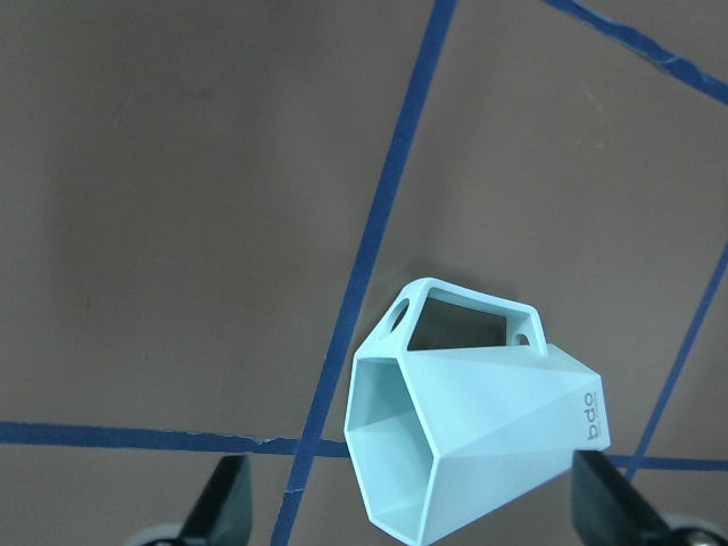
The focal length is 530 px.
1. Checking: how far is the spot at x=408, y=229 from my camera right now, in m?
0.259 meters.
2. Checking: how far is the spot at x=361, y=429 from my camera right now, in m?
0.285 meters.
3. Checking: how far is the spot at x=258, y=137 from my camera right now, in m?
0.219 meters.
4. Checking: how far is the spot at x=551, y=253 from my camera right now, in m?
0.297 meters.
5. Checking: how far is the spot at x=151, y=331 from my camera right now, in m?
0.231 meters.
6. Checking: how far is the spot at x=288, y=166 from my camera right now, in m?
0.228 meters.
